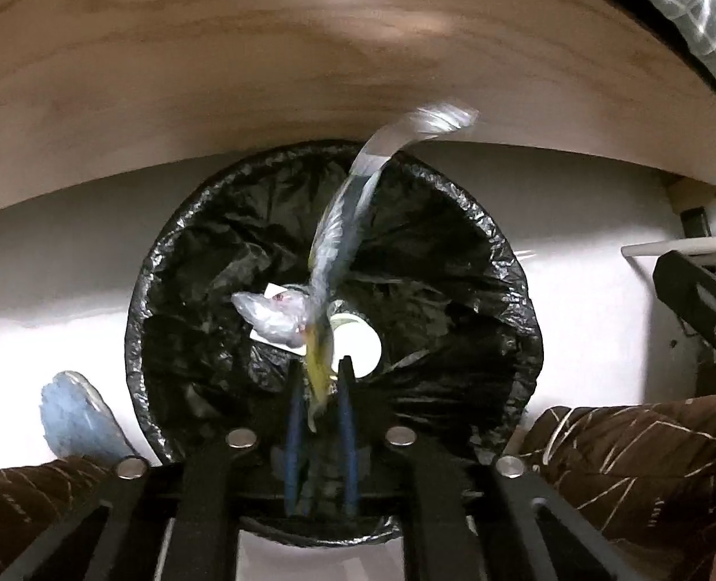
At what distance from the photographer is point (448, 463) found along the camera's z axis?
0.069m

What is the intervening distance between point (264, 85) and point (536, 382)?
10.23 inches

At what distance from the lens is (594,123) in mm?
225

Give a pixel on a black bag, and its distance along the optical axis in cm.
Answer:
(495, 255), 24.4 cm

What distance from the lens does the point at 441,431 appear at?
0.268 meters

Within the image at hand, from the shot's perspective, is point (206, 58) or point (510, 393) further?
point (510, 393)

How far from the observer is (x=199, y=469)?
0.205ft

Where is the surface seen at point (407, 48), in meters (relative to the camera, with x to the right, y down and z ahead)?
(0.027, -0.115, 0.141)

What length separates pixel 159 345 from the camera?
202 mm

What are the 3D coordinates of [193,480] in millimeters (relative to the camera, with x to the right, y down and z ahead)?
(-32, 39, 59)

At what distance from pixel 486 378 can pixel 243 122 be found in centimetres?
23.9

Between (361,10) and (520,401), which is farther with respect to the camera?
(520,401)

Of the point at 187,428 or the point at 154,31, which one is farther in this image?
the point at 187,428

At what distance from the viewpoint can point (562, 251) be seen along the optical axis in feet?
1.707

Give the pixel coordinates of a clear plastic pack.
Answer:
(272, 313)

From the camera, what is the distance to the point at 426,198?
25.3 centimetres

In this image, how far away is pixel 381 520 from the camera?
0.717 feet

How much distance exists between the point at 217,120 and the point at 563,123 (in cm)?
25.4

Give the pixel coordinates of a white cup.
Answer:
(359, 350)

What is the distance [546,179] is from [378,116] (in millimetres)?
451
